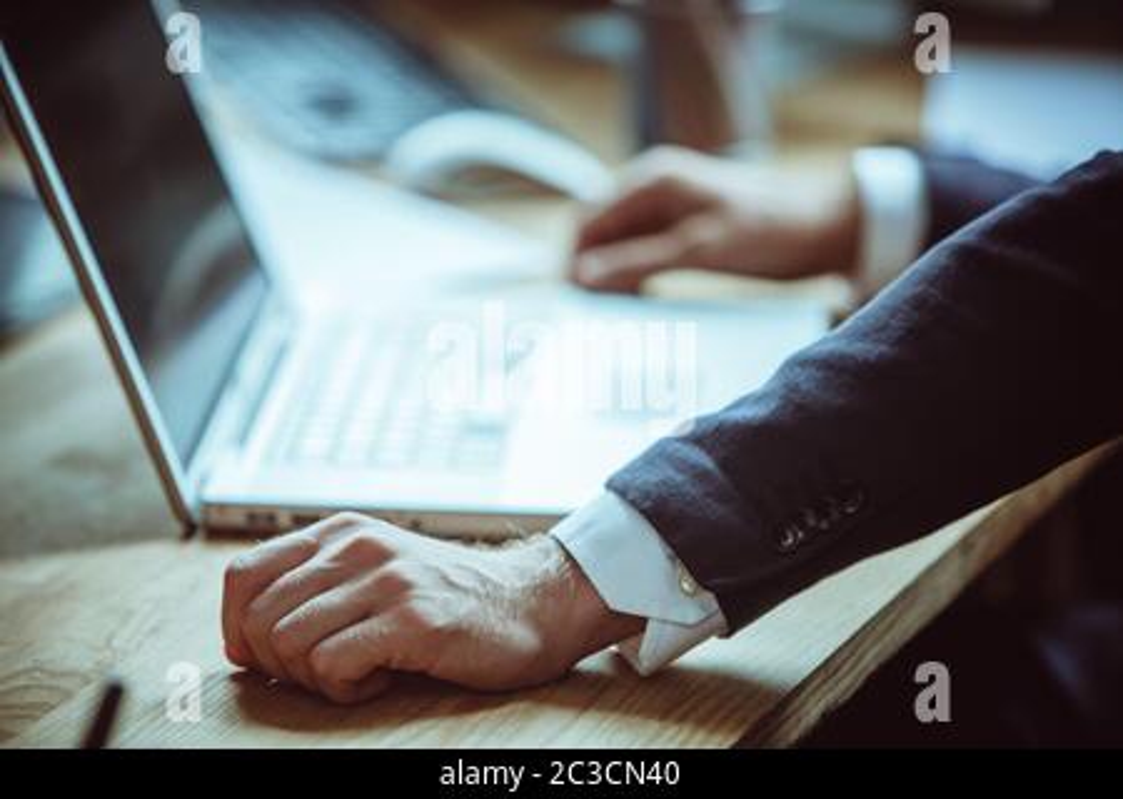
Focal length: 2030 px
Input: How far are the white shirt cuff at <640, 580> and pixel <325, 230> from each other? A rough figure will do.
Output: about 57 centimetres
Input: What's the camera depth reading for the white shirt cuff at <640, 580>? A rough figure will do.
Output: about 89 centimetres
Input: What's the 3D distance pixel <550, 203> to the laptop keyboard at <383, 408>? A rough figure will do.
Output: about 41 centimetres
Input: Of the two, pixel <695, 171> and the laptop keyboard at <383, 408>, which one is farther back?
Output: pixel <695, 171>
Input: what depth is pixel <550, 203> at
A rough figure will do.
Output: about 144 centimetres
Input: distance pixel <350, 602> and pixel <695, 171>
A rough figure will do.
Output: about 53 centimetres
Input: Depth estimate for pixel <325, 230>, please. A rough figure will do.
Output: about 138 centimetres
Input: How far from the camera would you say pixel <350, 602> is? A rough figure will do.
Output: about 86 centimetres
